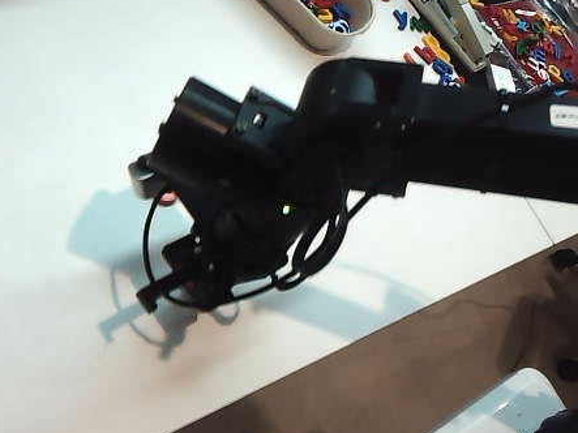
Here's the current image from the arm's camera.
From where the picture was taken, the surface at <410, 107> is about 0.30m away.
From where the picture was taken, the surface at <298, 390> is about 1.41m away.
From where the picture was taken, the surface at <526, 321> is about 1.81m away.
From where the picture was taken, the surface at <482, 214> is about 0.74m away.
